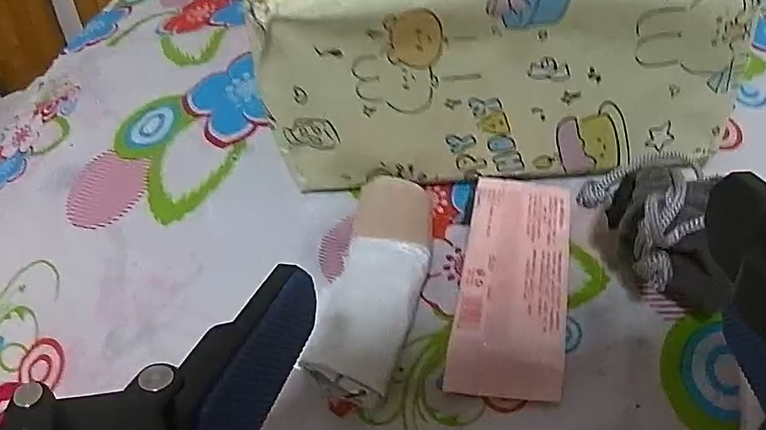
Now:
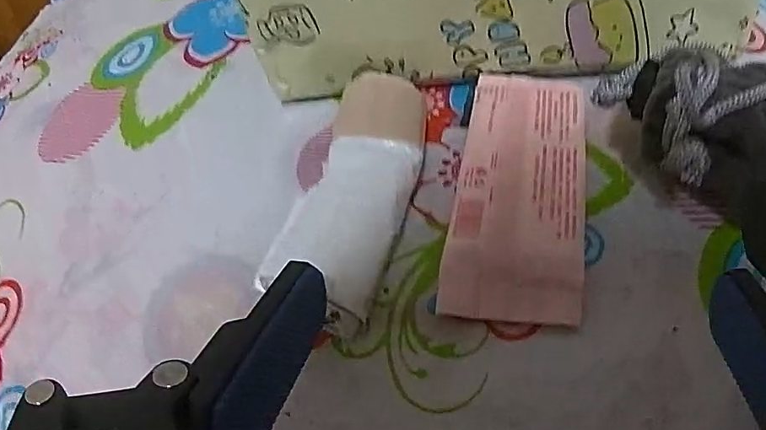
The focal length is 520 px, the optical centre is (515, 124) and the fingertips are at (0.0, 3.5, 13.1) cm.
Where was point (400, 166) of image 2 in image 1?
[412, 266]
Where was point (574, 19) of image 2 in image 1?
[564, 134]
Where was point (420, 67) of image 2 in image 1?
[427, 170]
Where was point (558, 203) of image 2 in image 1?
[545, 301]
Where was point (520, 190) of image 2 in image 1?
[513, 289]
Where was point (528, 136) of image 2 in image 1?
[521, 240]
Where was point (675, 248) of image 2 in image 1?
[641, 336]
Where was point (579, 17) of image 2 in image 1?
[568, 132]
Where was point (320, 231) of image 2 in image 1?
[344, 320]
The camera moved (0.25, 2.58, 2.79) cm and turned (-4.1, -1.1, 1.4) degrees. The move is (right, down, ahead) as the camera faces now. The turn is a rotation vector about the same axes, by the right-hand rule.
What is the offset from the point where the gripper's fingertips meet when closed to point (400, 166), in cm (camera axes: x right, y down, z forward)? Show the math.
Match in image 1: (412, 266)
Lens distortion: too large to triangulate
Estimated depth: about 15.4 cm
Right of the camera = (x - centre x) * depth / focal length = (400 - 515) * 15.4 / 520 = -3.4 cm
Down from the camera = (y - centre y) * depth / focal length = (166 - 124) * 15.4 / 520 = 1.2 cm
From the fingertips = (right, down, depth) - fingertips = (-3.4, 1.2, 15.4) - (0.0, 3.5, 13.1) = (-3.4, -2.3, 2.3) cm
Between the fingers? no
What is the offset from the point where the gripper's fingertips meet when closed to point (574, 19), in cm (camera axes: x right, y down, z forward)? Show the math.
Match in image 1: (564, 134)
Lens distortion: small
Without the rotation = (564, 134) rotated by (4.1, 1.1, -1.4) degrees = (574, 95)
Disparity in y = 95 - 19 = 76 px
Pixels from centre = 95 - 124 = -29 px
Depth = (focal length * move down - pixels from centre * move ahead) / disparity = (520 * 2.58 - (-29) * 2.79) / 76 = (1341.6 - (-80.91)) / 76 = 1422.51 / 76 = 18.7 cm
Right of the camera = (x - centre x) * depth / focal length = (574 - 515) * 18.7 / 520 = 2.1 cm
Down from the camera = (y - centre y) * depth / focal length = (19 - 124) * 18.7 / 520 = -3.8 cm
From the fingertips = (right, down, depth) - fingertips = (2.1, -3.8, 18.7) - (0.0, 3.5, 13.1) = (2.1, -7.3, 5.6) cm
Between the fingers? no
